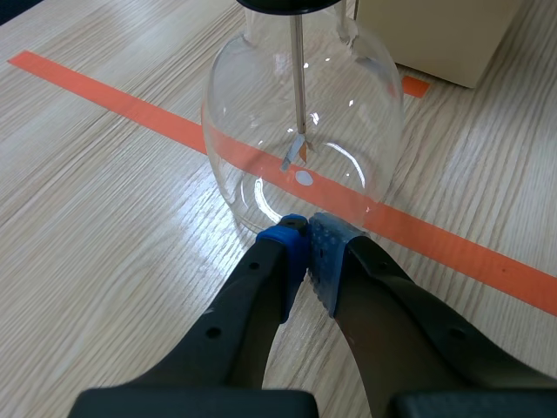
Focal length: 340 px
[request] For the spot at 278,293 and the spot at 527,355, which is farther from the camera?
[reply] The spot at 527,355.
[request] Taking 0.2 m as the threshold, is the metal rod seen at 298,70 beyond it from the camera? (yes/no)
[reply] No.
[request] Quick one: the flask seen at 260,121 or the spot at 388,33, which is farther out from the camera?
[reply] The spot at 388,33.
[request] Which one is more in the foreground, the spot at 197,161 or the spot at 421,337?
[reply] The spot at 421,337.
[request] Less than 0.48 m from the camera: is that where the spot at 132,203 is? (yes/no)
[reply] Yes.
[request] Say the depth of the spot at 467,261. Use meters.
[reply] 0.176 m.
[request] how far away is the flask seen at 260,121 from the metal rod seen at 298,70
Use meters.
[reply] 0.024 m.
